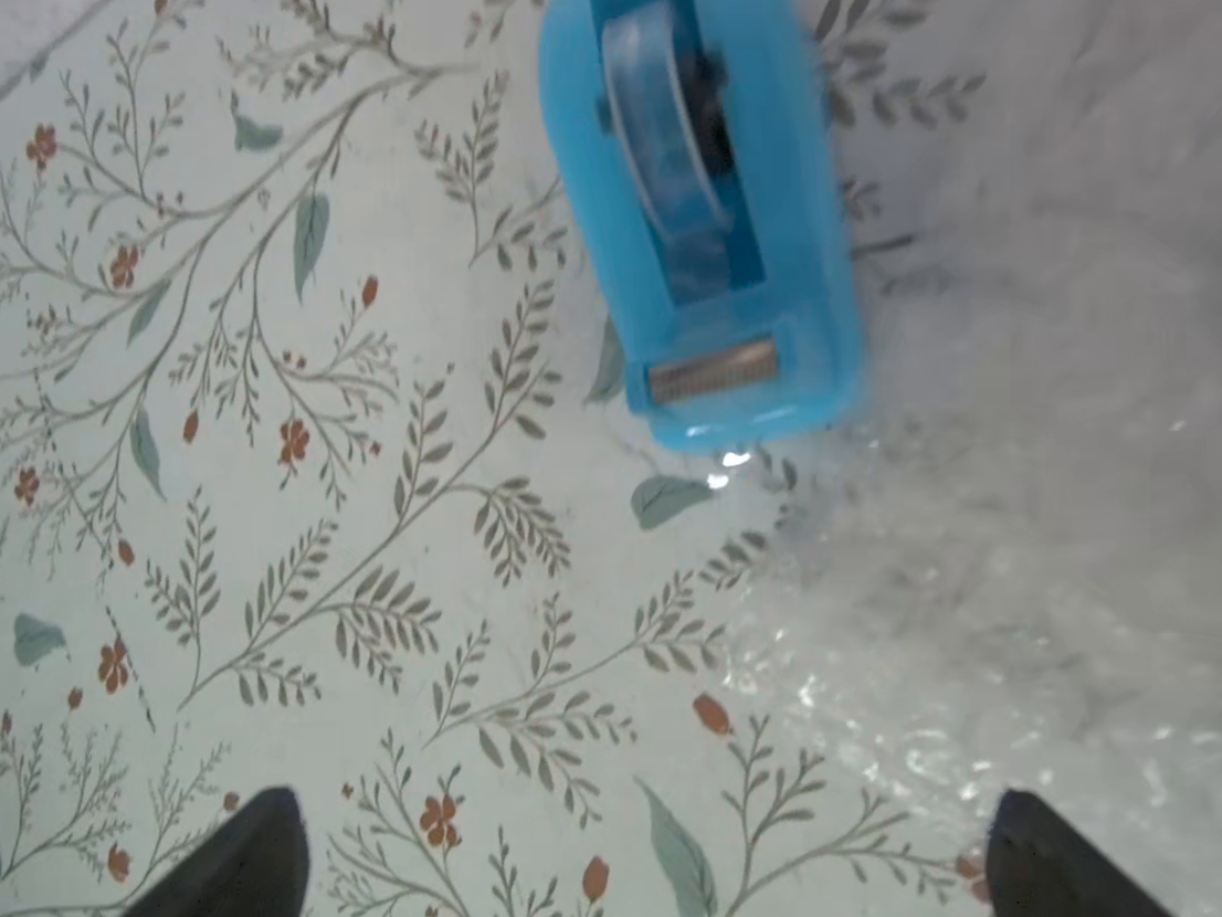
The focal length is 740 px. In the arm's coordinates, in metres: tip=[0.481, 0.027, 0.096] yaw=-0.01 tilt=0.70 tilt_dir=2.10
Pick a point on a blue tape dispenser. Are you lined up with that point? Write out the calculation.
Blue tape dispenser: pixel (682, 95)
Where the gripper would land, going straight down: (792, 701)
Offset right in the picture ~ -0.006 m
Offset up in the picture ~ 0.110 m
Picture right, in the arm's axes = (cos(yaw), sin(yaw)) = (cos(-0.01), sin(-0.01)) = (1.000, -0.010)
Picture up, in the arm's axes = (-sin(yaw), cos(yaw)) = (0.010, 1.000)
Move = offset right * picture right + offset up * picture up = -0.006 * (1.000, -0.010) + 0.110 * (0.010, 1.000) = (-0.005, 0.110) m
Target = tip + move = (0.481, 0.027) + (-0.005, 0.110) = (0.476, 0.137) m
Distance to move = sqrt((-0.005)**2 + 0.110**2) = 0.110 m
Lined up (within 0.02 m)? 0.110 >= 0.02, so no
